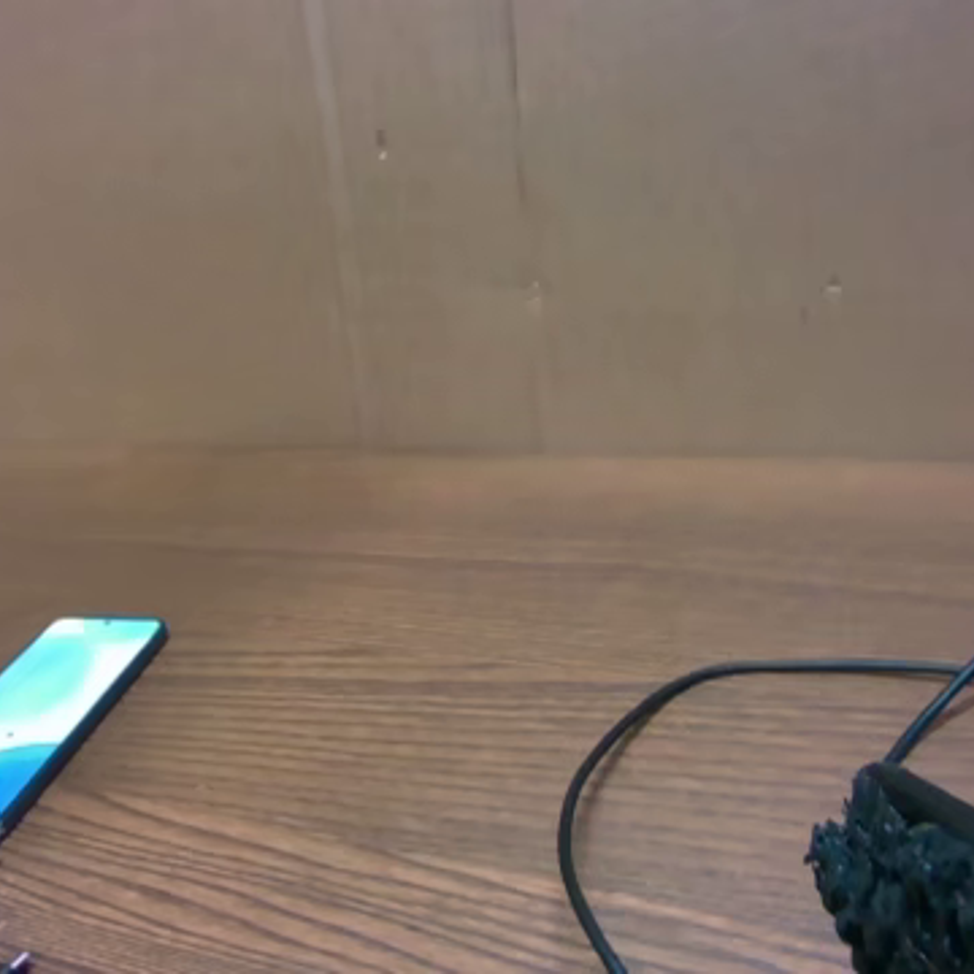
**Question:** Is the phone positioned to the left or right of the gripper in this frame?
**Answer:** Left!

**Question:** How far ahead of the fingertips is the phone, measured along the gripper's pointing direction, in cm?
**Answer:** That'd be 25.0 centimetres.

